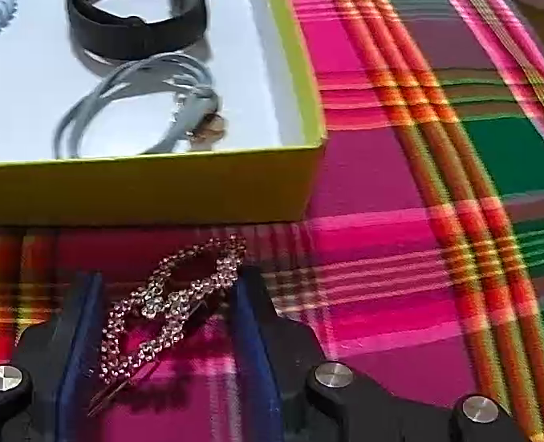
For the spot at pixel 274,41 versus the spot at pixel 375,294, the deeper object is the spot at pixel 274,41.
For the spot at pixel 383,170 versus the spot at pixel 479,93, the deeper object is the spot at pixel 479,93.
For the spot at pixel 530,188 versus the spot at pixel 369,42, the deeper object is the spot at pixel 369,42.
